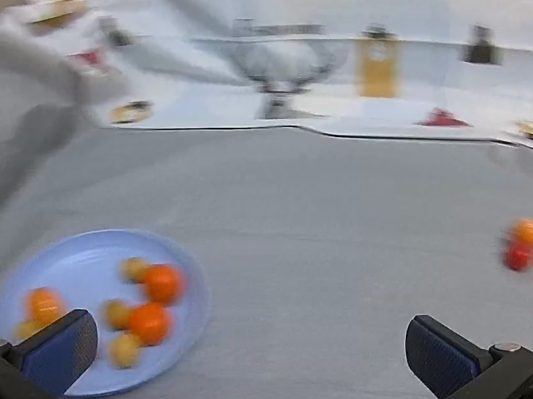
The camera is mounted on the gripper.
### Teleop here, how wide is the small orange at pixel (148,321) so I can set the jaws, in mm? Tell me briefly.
About 35 mm, judging by the image.

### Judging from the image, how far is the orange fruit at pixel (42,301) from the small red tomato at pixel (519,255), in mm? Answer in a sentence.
It's about 457 mm.

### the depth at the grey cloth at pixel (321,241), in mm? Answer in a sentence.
The camera is 482 mm from the grey cloth at pixel (321,241).

